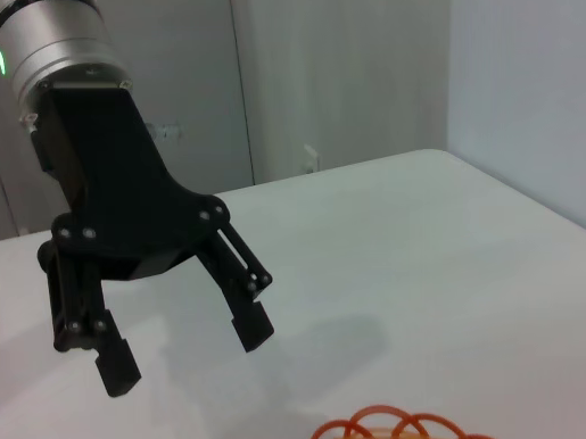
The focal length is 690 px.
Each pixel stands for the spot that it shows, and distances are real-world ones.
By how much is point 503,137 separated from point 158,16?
122.3cm

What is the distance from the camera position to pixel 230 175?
2.01m

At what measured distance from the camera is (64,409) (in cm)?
46.7

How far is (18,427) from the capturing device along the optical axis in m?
0.46

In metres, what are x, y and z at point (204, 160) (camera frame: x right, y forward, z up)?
(-0.253, 1.969, 0.168)

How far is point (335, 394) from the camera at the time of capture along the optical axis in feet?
1.52

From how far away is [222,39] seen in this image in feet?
5.91

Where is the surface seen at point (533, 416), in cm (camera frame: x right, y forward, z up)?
(15.1, 43.7, -12.4)

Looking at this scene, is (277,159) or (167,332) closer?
(167,332)

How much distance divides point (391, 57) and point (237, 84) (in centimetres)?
96.2

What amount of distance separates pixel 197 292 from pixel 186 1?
1.32 m

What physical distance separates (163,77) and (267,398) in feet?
4.84

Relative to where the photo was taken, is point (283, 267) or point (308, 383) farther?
point (283, 267)

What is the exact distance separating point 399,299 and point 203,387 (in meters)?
0.18

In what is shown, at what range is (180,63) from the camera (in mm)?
1807

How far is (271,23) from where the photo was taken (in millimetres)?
1493

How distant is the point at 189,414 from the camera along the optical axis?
456mm

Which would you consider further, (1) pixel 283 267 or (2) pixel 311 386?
(1) pixel 283 267

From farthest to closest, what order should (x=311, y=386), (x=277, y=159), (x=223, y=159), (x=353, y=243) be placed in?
(x=223, y=159)
(x=277, y=159)
(x=353, y=243)
(x=311, y=386)

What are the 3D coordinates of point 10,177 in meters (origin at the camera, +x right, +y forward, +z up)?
(-0.741, 1.838, 0.110)

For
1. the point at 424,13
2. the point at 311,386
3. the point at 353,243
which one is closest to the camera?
the point at 311,386

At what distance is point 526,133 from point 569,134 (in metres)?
0.07

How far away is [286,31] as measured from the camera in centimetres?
140.9
